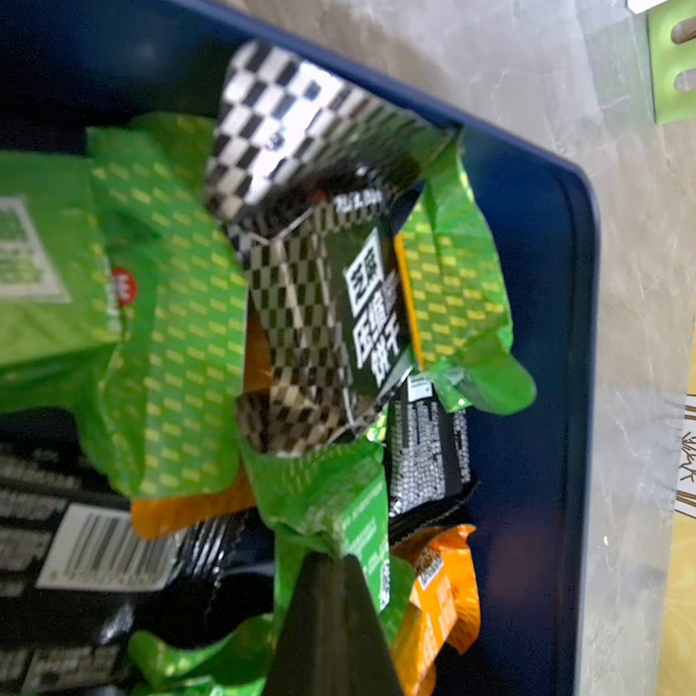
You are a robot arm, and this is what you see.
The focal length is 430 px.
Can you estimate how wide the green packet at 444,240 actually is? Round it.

About 0.02 m.

